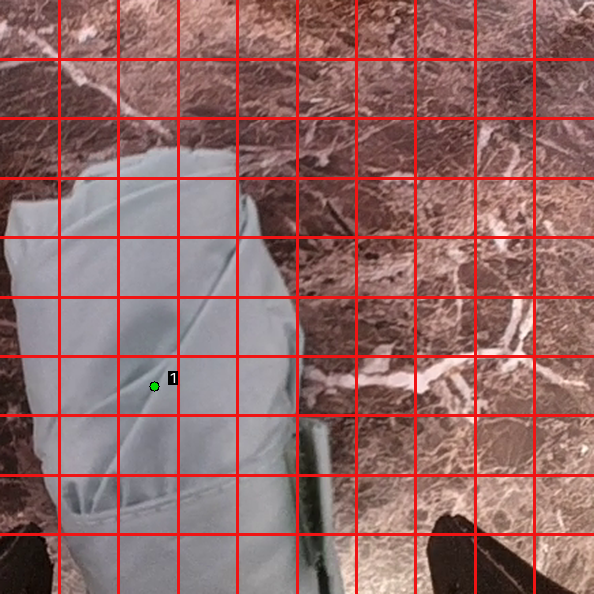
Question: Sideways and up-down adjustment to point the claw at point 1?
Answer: left: 1.6 cm, up: 4.2 cm

